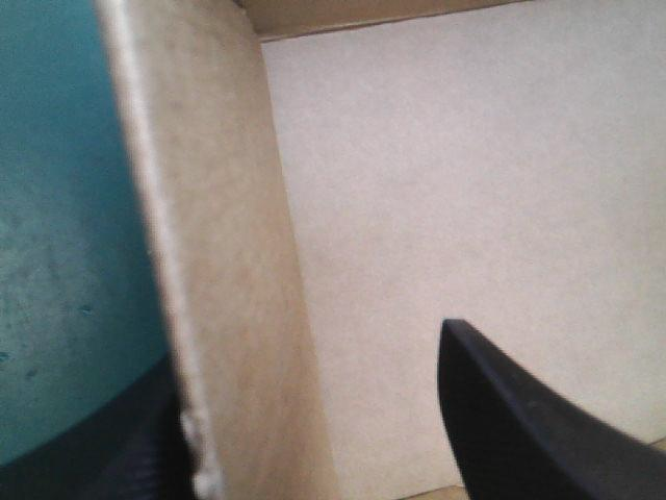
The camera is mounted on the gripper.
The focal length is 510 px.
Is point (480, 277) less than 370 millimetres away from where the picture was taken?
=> yes
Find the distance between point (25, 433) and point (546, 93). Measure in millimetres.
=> 215 millimetres
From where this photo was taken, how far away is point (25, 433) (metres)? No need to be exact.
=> 0.18 metres
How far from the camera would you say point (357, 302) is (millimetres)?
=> 185 millimetres
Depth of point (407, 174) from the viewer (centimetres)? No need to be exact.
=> 18 centimetres
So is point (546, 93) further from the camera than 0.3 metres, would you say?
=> no
